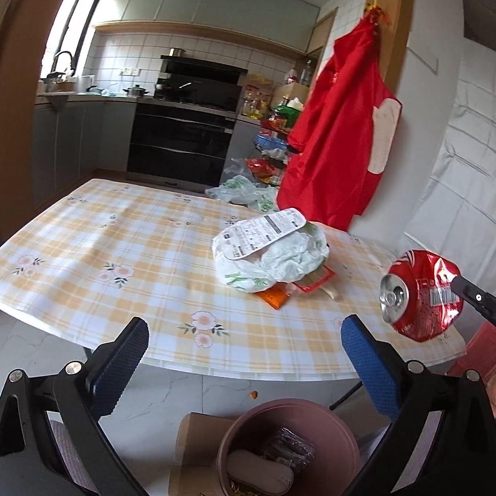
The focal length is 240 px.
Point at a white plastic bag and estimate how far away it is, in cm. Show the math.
Position in the image: (299, 252)
Edges: (214, 261), (327, 254)
Span in pixels = sqrt((327 - 214)^2 + (261 - 254)^2) = 113 px
Physical span: about 21.2 cm
Distance from the camera = focal length * physical span / span in pixels = 240 * 21.2 / 113 = 45.0 cm
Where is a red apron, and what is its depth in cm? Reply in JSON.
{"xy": [342, 133], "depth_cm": 67.6}
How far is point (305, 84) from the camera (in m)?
1.594
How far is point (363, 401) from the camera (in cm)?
76.0
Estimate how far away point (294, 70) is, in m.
1.805
